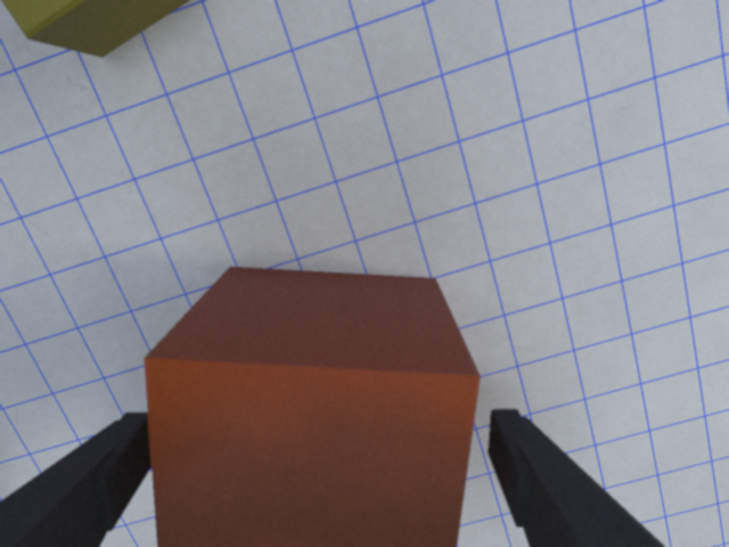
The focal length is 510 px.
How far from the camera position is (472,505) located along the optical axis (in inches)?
6.53

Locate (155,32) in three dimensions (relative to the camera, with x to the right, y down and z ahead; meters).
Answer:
(-0.052, -0.060, 0.126)

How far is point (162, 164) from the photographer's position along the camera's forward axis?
5.32 inches

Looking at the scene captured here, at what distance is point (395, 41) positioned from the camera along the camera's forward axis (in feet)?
0.415

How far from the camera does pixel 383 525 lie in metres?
0.097

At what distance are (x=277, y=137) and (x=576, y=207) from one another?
83mm

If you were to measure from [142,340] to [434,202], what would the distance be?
0.093m

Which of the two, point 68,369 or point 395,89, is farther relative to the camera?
point 68,369

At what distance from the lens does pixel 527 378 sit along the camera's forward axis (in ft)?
0.502

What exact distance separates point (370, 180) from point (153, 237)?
6.2 cm

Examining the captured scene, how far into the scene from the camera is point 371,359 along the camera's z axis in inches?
3.61

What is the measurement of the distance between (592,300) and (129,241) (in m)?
0.132

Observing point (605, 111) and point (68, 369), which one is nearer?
point (605, 111)

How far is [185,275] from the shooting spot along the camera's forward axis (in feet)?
0.472

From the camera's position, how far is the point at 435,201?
5.42 inches

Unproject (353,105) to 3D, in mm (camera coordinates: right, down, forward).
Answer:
(-3, -43, 131)
